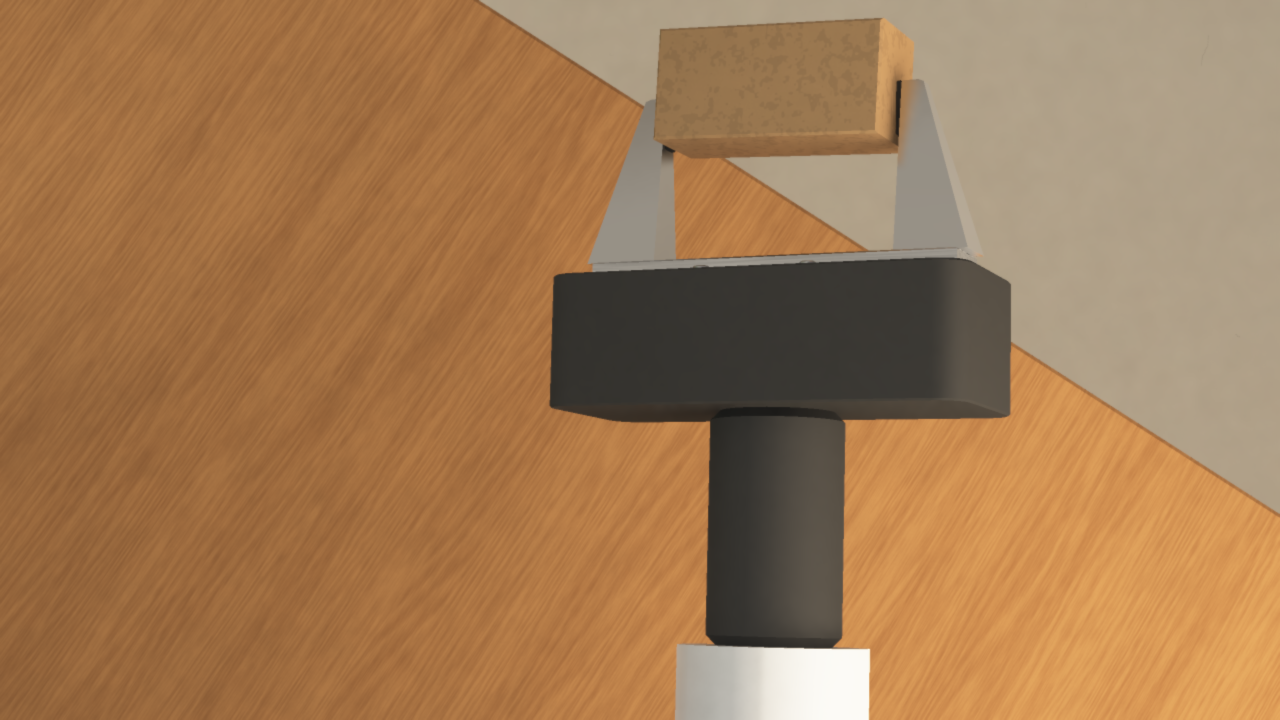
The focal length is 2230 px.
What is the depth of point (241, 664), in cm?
85.4
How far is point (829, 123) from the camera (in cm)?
66.4
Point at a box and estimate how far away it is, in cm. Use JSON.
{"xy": [781, 88], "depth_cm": 67.1}
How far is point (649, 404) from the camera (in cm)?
66.3
